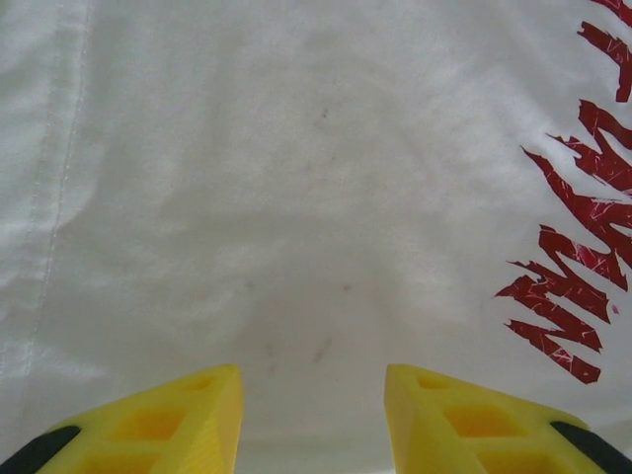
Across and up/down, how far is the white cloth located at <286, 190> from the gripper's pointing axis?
Left: 0.8 centimeters, then up: 3.2 centimeters.
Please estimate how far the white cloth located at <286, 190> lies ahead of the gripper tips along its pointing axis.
5.0 centimeters.
